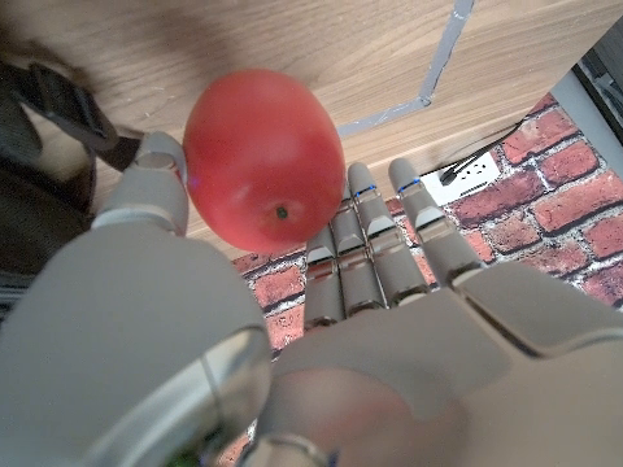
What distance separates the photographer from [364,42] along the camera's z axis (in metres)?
0.209

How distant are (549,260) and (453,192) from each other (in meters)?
0.194

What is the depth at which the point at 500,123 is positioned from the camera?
0.415 meters

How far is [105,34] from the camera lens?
152 millimetres

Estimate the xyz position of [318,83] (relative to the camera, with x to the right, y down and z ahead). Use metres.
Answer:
(0.006, -0.108, 0.229)

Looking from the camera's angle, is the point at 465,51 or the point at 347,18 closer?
the point at 347,18

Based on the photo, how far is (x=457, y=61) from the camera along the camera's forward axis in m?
0.263

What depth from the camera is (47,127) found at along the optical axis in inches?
7.37

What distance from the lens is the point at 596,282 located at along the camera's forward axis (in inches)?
18.04

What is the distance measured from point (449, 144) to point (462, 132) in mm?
24

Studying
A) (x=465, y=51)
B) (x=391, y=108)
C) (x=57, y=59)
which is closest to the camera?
(x=57, y=59)

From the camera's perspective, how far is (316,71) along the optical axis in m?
0.218

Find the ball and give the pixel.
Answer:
[262,158]

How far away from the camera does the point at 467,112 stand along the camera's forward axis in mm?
352

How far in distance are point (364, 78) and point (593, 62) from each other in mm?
1731

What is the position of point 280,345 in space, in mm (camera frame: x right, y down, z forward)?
(-51, 175, 489)

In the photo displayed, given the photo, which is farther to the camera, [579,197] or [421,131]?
[579,197]

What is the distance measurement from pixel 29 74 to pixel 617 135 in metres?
1.967
